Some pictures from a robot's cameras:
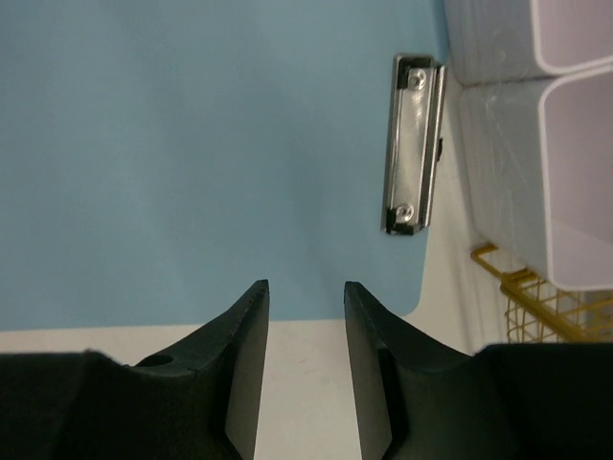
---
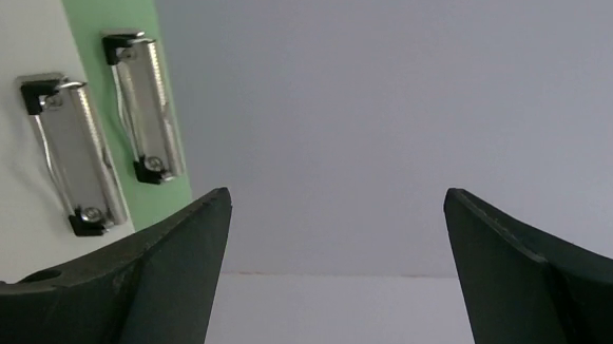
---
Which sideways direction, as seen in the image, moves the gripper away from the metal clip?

right

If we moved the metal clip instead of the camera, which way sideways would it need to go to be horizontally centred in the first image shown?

left

